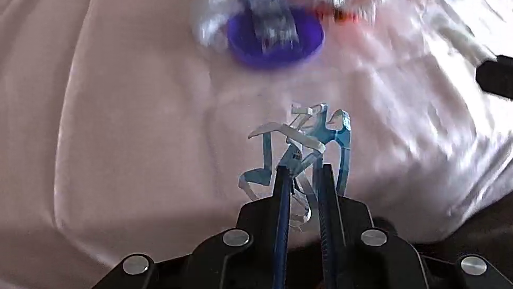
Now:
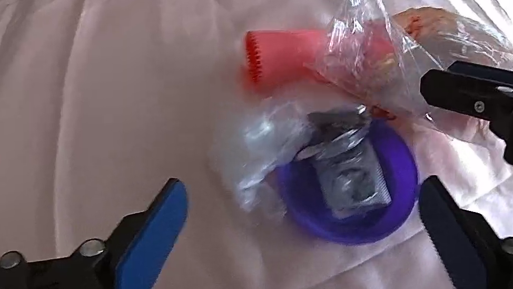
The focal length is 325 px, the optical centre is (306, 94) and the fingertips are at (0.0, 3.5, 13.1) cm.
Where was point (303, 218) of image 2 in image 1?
[240, 52]
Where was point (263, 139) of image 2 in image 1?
[219, 3]
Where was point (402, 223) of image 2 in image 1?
[309, 65]
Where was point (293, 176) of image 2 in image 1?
[237, 28]
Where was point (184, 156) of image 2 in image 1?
[169, 23]
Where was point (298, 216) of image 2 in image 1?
[237, 50]
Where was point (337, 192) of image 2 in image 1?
[265, 36]
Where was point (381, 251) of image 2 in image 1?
[295, 83]
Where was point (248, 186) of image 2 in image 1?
[207, 31]
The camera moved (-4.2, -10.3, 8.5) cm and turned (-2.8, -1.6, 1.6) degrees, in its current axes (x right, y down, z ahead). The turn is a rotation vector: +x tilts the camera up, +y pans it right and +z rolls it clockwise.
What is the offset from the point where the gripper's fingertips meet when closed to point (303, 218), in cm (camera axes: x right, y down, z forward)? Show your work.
Match in image 1: (240, 52)
Lens distortion: small
Without the rotation = (240, 52) rotated by (2.8, 1.6, -1.6) degrees = (248, 38)
Parallax in y = 38 - 218 = -180 px
Pixels from centre = 38 - 94 = -56 px
Depth = (focal length · move down - pixels from centre · move ahead) / parallax = (325 · (-10.3) - (-56) · 8.5) / (-180) = (-3347.5 - (-476)) / (-180) = -2871.5 / (-180) = 16.0 cm
Right of the camera ≈ -0.2 cm
Down from the camera ≈ 6.4 cm
Offset = (right, down, depth) - fingertips = (-0.2, 6.4, 16.0) - (0.0, 3.5, 13.1) = (-0.2, 2.9, 2.9) cm
Between the fingers? no
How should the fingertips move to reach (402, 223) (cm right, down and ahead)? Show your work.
Match in image 1: (309, 65)
Lens distortion: too large to triangulate
Depth by eye ≈ 15.5 cm
Right of the camera ≈ 5.0 cm
Down from the camera ≈ 6.8 cm
Offset = (right, down, depth) - fingertips = (5.0, 6.8, 15.5) - (0.0, 3.5, 13.1) = (5.0, 3.3, 2.4) cm
Between the fingers? no
